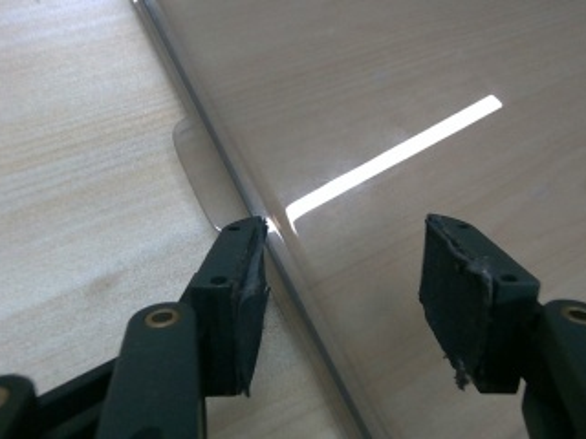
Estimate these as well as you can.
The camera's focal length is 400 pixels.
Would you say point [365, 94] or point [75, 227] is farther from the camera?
point [365, 94]
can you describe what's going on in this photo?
two worn gripper fingers are held open over a light surface with a wood grain. below them is a big clear, see-through piece with a straight edge and a rounded tab sticking out of one side. a bright streak of light is reflecting off its shiny top.
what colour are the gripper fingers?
black
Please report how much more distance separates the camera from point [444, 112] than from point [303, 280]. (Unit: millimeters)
around 40 millimeters
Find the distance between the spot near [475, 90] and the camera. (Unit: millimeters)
around 190 millimeters
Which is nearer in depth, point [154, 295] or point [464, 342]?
point [464, 342]
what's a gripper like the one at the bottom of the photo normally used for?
it's used to grab and hold things so they can be picked up or moved.
